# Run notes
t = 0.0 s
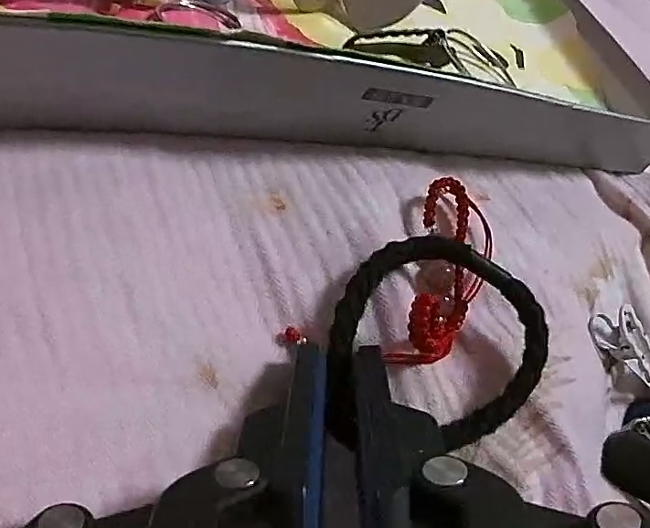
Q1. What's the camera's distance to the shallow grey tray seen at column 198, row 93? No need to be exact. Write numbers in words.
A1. Thirteen centimetres

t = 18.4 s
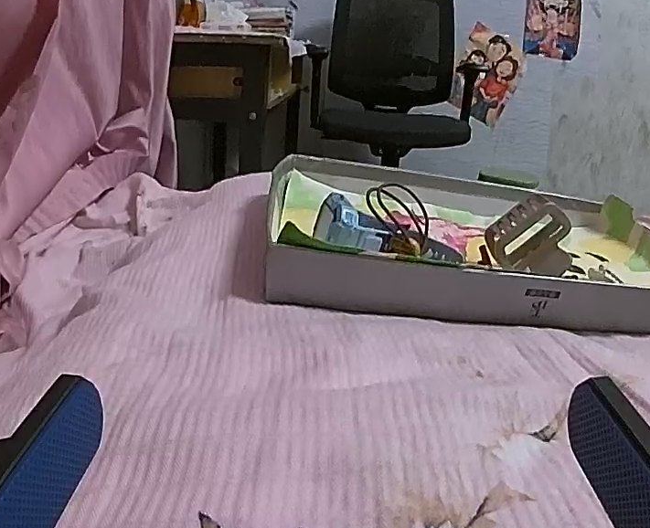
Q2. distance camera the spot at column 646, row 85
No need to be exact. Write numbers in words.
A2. Two hundred twelve centimetres

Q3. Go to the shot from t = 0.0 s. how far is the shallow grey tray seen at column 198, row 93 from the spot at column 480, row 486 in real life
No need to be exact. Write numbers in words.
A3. Ten centimetres

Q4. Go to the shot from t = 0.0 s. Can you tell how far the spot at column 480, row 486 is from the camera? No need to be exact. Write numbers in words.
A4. Eight centimetres

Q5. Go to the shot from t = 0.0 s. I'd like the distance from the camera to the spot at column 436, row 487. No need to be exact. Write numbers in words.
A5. Eight centimetres

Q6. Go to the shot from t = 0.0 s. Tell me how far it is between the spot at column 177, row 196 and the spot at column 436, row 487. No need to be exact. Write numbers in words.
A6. Eight centimetres

